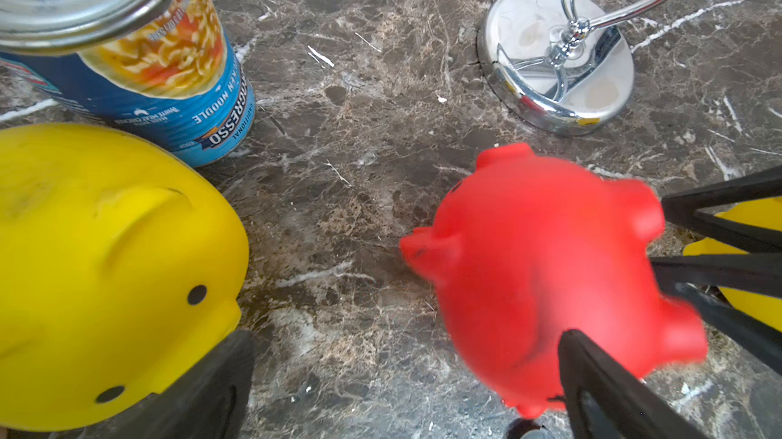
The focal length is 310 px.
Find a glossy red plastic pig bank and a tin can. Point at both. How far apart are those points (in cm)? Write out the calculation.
Glossy red plastic pig bank: pixel (531, 249), depth: about 12.4 cm
Tin can: pixel (93, 14), depth: about 10.7 cm
Offset in the image plane: about 18.0 cm
Depth offset = 12.4 - 10.7 = 1.7 cm
Straight-line distance = sqrt(offset in the image plane^2 + depth offset^2) = sqrt(18.0^2 + 1.7^2) = 18.1 cm
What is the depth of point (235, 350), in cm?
8.5
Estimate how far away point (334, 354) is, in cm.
18.3
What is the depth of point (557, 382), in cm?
11.8
